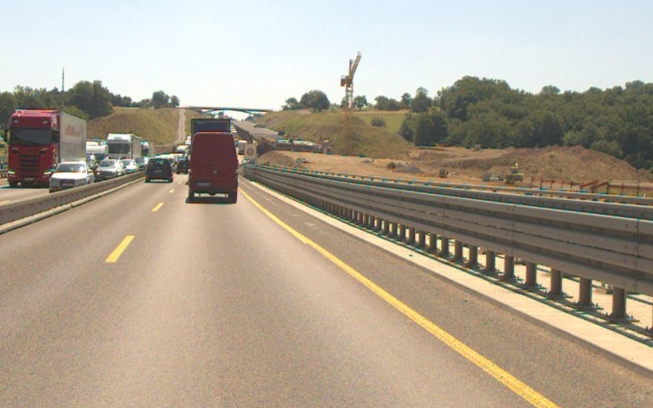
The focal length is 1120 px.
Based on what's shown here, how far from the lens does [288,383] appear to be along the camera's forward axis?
26.4 feet

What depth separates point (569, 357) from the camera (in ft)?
31.0

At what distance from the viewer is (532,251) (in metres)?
13.7

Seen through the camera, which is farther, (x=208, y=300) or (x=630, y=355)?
(x=208, y=300)

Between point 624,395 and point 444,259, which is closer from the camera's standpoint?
point 624,395

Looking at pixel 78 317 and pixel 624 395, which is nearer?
pixel 624 395

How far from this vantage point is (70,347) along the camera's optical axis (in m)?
9.29

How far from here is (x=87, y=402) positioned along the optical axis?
7229mm

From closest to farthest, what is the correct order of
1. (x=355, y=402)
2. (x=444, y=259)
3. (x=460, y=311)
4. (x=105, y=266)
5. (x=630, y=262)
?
(x=355, y=402)
(x=630, y=262)
(x=460, y=311)
(x=105, y=266)
(x=444, y=259)

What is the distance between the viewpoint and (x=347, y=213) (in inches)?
1274

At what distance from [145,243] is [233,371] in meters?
13.1

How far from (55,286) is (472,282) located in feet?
17.4

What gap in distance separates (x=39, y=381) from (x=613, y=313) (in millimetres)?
6147

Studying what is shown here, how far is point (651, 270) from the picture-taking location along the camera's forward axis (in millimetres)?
10321

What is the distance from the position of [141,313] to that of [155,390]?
398cm

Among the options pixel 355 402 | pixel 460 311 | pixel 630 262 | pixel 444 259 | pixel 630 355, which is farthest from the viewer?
pixel 444 259

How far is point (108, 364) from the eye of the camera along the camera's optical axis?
8477 mm

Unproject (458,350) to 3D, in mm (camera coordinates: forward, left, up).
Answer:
(9637, -1109, -1178)

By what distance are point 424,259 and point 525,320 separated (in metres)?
6.45

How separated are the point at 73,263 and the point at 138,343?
772cm

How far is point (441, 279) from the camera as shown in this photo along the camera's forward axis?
15834 mm

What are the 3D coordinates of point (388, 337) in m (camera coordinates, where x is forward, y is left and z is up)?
(10.24, -0.55, -1.15)

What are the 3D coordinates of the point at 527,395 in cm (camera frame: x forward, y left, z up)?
(775, -135, -123)
